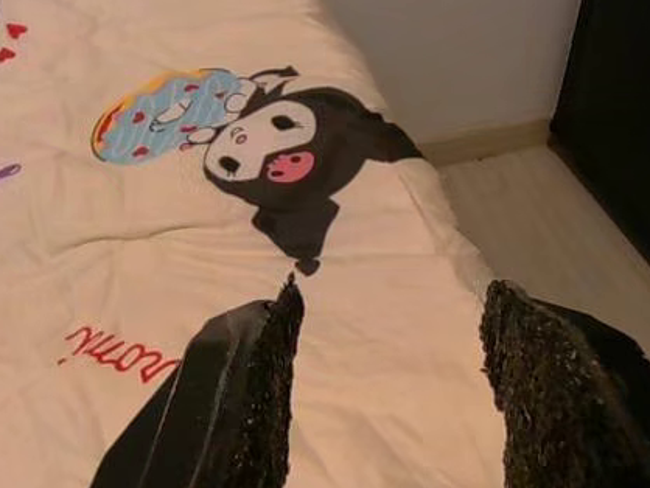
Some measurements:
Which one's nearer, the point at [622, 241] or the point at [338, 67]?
The point at [338, 67].
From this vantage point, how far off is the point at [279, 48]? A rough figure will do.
About 0.60 m.
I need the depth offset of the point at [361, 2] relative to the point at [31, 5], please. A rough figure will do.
About 0.27 m.
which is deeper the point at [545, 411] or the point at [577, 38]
The point at [577, 38].
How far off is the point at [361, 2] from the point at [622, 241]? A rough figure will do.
About 0.57 m.
